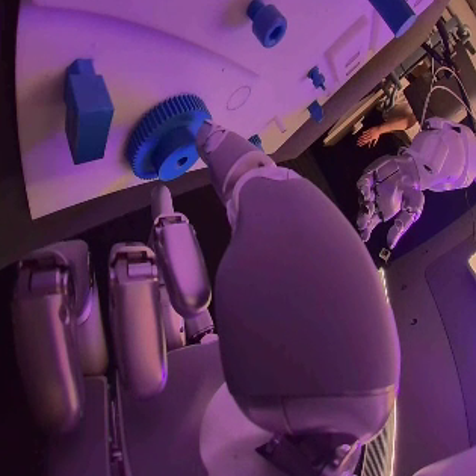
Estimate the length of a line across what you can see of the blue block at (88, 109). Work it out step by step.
True span ~ 3.3 cm
Endpoints: (86, 59), (91, 160)
Span in pixels = sqrt((91 - 86)**2 + (160 - 59)**2) = 101 px
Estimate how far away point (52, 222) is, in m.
0.134
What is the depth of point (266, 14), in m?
0.066
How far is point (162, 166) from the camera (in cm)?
12.4
